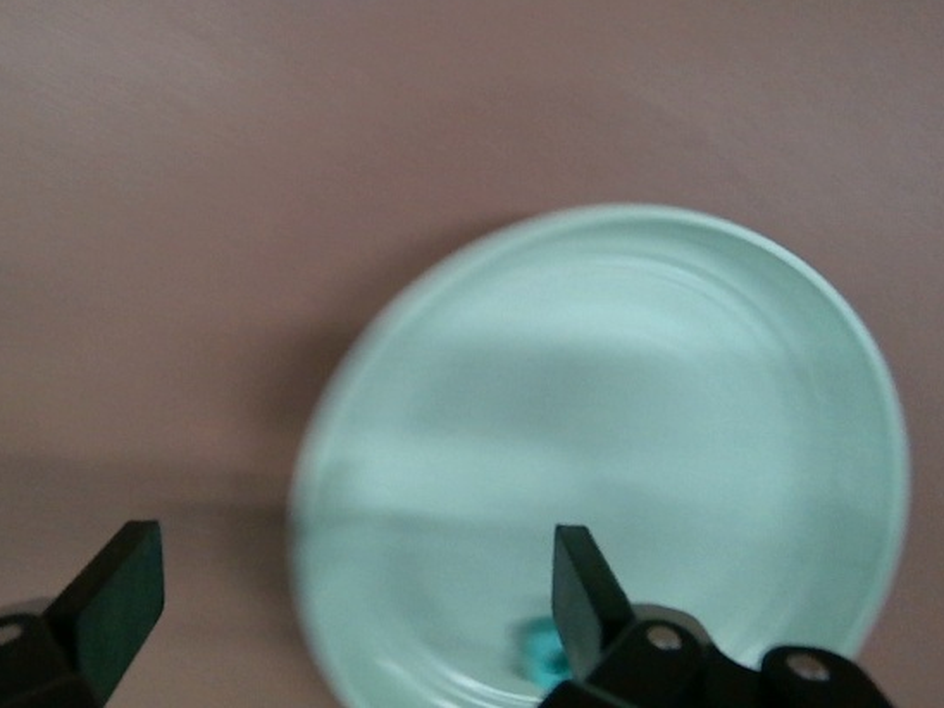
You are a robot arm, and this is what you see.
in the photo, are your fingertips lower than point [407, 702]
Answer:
no
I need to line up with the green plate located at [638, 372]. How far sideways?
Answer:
3.5 inches right
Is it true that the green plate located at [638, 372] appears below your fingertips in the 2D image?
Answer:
no
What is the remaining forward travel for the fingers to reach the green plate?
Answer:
2.4 inches
